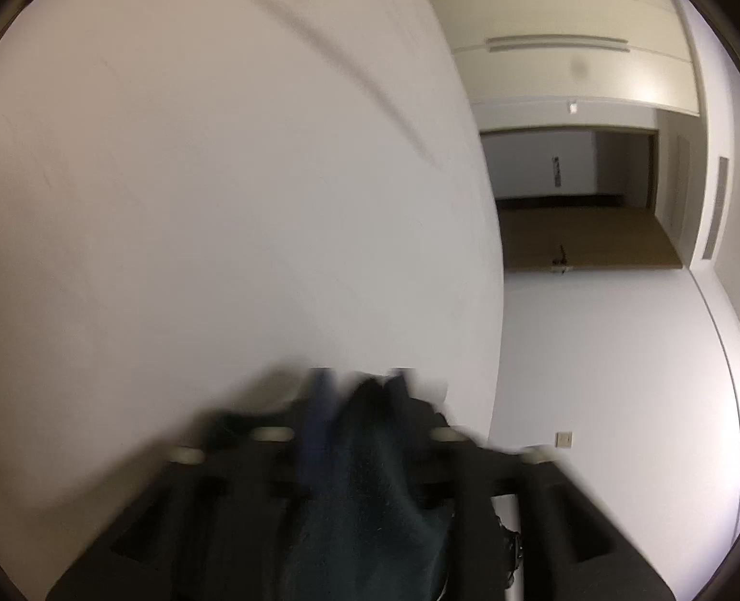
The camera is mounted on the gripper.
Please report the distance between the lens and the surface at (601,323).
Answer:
Roughly 161.7 cm.
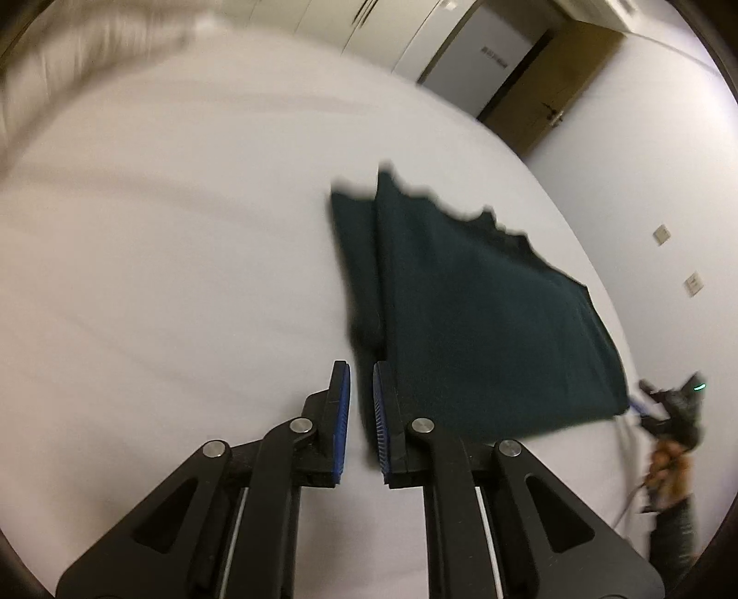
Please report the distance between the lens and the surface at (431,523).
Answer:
Roughly 4.7 cm.
